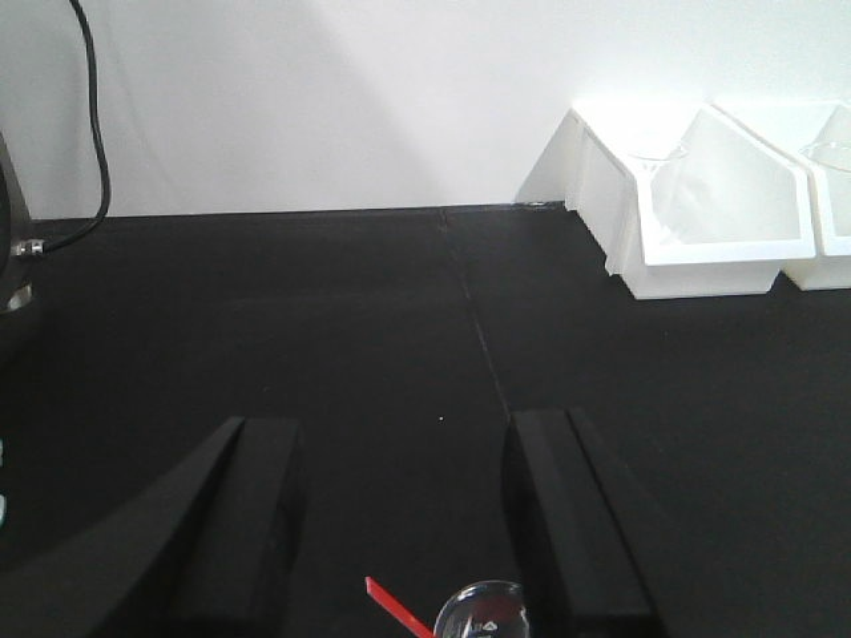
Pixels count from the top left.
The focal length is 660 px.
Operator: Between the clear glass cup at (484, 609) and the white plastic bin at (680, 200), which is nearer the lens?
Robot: the clear glass cup
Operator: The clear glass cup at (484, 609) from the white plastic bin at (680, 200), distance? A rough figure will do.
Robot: about 55 cm
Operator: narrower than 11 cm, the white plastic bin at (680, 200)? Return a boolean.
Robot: false
